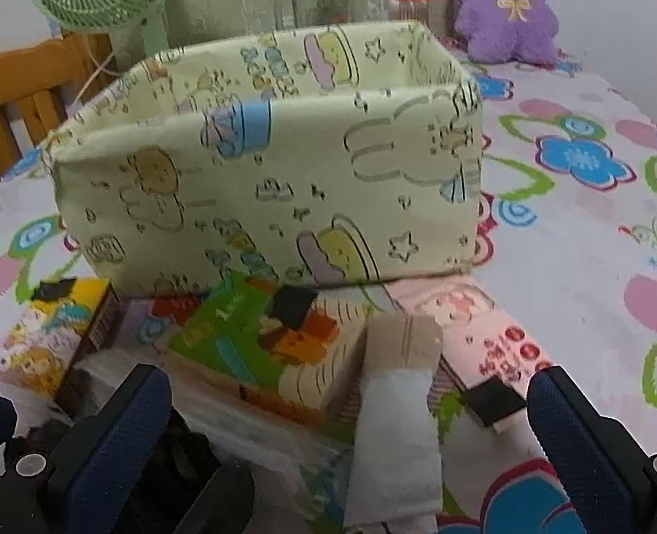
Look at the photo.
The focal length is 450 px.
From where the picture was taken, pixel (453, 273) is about 217 mm away.
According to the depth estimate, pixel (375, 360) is 164 mm from the camera.
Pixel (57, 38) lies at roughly 593 mm from the camera.
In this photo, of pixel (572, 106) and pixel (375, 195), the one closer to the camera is pixel (375, 195).
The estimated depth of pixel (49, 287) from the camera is 214 mm.
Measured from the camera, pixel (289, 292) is 193 mm away.
